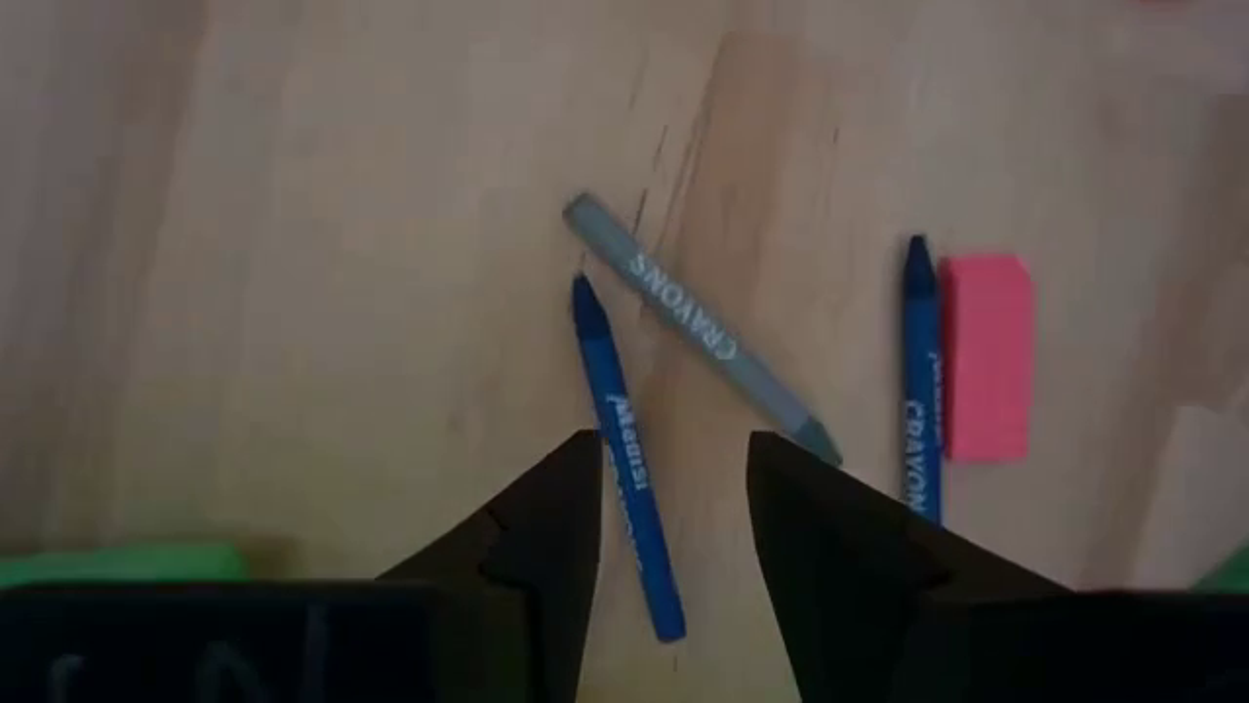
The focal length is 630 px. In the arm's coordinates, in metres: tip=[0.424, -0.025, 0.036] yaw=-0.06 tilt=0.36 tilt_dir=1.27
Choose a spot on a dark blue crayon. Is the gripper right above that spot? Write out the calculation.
Dark blue crayon: pixel (629, 465)
Going straight down, the gripper lands at: (656, 437)
Gap right in the image: about -0.007 m
Gap up in the image: about -0.005 m
Image right, in the arm's axes = (cos(yaw), sin(yaw)) = (cos(-0.06), sin(-0.06)) = (0.998, -0.060)
Image up, in the arm's axes = (-sin(yaw), cos(yaw)) = (0.060, 0.998)
Move = gap right * image right + gap up * image up = -0.007 * (0.998, -0.060) + (-0.005) * (0.060, 0.998) = (-0.007, -0.005) m
Goal = tip + move = (0.424, -0.025) + (-0.007, -0.005) = (0.417, -0.030) m
Distance to move = sqrt((-0.007)^2 + (-0.005)^2) = 0.009 m
Lined up (within 0.02 m)? 0.009 < 0.02, so yes
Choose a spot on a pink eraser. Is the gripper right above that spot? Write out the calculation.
Pink eraser: pixel (986, 352)
Going straight down, the gripper lands at: (656, 437)
Gap right in the image: about 0.081 m
Gap up in the image: about 0.021 m
Image right, in the arm's axes = (cos(yaw), sin(yaw)) = (cos(-0.06), sin(-0.06)) = (0.998, -0.060)
Image up, in the arm's axes = (-sin(yaw), cos(yaw)) = (0.060, 0.998)
Move = gap right * image right + gap up * image up = 0.081 * (0.998, -0.060) + 0.021 * (0.060, 0.998) = (0.082, 0.016) m
Goal = tip + move = (0.424, -0.025) + (0.082, 0.016) = (0.506, -0.009) m
Distance to move = sqrt(0.082^2 + 0.016^2) = 0.084 m
Lined up (within 0.02 m)? 0.084 >= 0.02, so no
